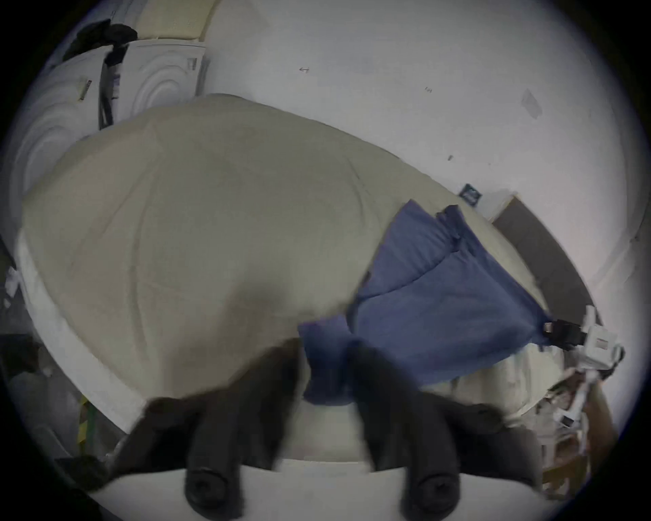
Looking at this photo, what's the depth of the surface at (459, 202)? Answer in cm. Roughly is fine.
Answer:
About 88 cm from the camera.
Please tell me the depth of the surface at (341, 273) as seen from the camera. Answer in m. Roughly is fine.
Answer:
The depth is 0.21 m.
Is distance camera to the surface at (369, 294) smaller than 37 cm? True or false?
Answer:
True
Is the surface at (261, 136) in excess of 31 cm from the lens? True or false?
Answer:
True
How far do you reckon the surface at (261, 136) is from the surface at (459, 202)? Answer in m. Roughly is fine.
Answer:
I get 1.03 m.
